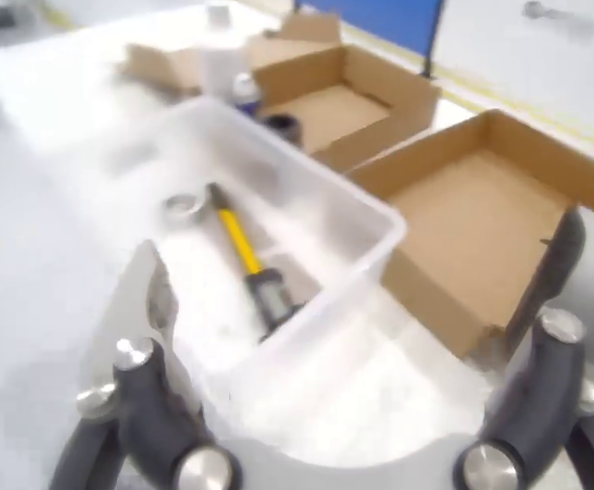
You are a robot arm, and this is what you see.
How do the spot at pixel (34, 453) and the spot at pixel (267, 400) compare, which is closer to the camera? The spot at pixel (267, 400).
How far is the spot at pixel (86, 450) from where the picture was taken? 3.2 inches.
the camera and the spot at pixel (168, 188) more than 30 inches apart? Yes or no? No.
